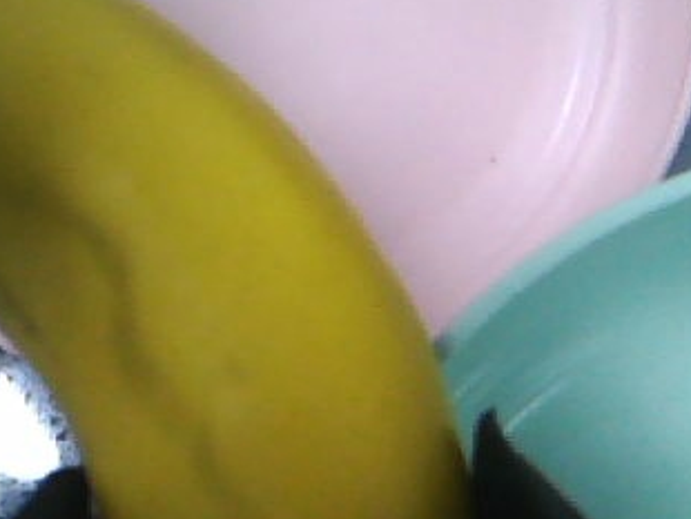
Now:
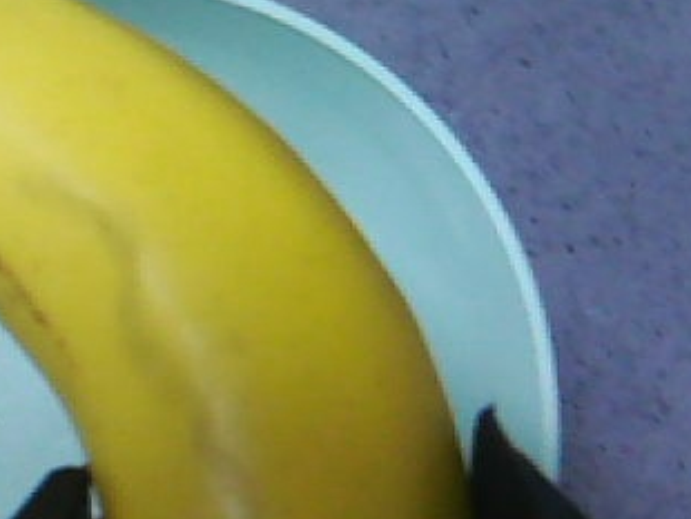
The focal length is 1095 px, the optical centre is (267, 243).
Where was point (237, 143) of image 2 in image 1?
moved
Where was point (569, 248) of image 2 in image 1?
out of view
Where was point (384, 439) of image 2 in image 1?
moved
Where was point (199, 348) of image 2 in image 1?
moved
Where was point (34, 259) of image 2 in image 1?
moved
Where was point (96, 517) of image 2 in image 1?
on the gripper
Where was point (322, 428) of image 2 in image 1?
moved
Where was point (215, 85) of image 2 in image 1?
moved
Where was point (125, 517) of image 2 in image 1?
moved
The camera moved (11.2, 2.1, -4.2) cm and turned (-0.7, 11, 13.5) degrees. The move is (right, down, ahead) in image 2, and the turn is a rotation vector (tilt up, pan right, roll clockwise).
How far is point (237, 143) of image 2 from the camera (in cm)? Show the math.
Match in image 1: it moved, so can't triangulate
Depth by eye ≈ 9.9 cm
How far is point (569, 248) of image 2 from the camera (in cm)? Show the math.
Match in image 1: out of view, so can't triangulate
Depth by eye ≈ 36.2 cm
